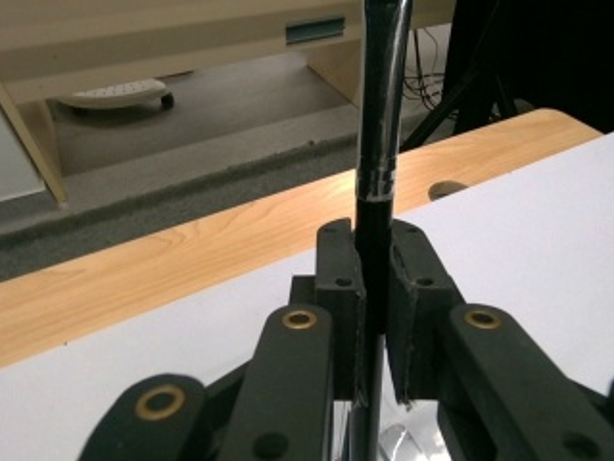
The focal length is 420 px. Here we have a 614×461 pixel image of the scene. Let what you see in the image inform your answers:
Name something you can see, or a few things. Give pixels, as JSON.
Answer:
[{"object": "slim black pen", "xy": [377, 193]}, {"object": "glossy dark pen", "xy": [377, 145]}]

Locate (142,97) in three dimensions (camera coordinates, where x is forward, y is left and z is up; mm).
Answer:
(1610, 627, 511)

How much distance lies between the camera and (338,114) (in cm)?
169.1

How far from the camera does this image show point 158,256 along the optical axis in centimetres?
35.1

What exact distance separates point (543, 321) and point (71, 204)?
1.369m

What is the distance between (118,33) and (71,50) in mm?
123

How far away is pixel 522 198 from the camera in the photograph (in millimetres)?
372

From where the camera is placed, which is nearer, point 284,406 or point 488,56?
point 284,406

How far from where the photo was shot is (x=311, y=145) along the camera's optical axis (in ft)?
5.032

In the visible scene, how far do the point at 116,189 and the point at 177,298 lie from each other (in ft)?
3.863

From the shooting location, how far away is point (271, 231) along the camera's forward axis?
37.1 cm

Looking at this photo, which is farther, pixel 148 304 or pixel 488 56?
pixel 488 56

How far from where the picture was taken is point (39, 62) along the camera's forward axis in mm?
1068

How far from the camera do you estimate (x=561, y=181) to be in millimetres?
390

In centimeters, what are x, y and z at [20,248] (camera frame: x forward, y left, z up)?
(118.5, 80.0, -5.1)

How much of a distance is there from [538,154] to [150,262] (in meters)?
0.422

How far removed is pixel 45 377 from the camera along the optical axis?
25.6cm
